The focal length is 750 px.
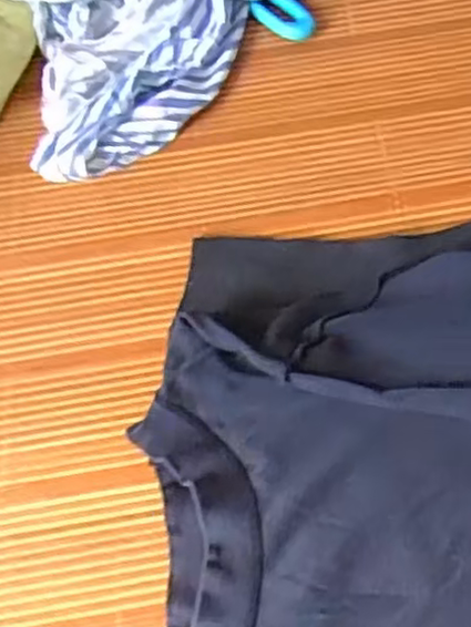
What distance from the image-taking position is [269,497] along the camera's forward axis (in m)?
0.47

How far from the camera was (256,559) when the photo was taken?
17.95 inches

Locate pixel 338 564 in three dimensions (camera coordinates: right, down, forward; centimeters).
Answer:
(6.2, 14.9, 45.0)

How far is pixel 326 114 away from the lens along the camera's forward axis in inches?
24.04

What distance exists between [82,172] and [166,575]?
0.30 m

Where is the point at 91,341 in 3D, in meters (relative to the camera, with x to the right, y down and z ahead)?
(-0.100, 0.019, 0.552)

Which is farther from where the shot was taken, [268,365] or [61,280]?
[61,280]

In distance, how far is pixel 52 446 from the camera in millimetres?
520

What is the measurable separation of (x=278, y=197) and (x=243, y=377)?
15.7 centimetres

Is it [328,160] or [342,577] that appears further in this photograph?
[328,160]

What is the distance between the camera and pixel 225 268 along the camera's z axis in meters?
0.55

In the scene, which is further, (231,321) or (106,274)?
(106,274)

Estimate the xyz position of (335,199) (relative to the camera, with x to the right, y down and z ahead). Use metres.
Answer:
(0.077, -0.087, 0.570)

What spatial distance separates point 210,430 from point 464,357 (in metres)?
0.17

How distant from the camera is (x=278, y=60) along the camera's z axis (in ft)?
2.11

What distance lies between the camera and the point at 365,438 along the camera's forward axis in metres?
0.47

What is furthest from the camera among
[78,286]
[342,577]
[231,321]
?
[78,286]

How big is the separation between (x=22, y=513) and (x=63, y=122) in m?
0.30

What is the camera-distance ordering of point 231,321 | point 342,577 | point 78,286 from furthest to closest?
point 78,286 → point 231,321 → point 342,577

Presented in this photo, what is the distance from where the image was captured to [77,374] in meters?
0.54

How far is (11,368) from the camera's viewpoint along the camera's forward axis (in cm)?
55.1

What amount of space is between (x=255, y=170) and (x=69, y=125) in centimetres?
15.1

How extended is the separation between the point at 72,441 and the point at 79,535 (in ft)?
0.20
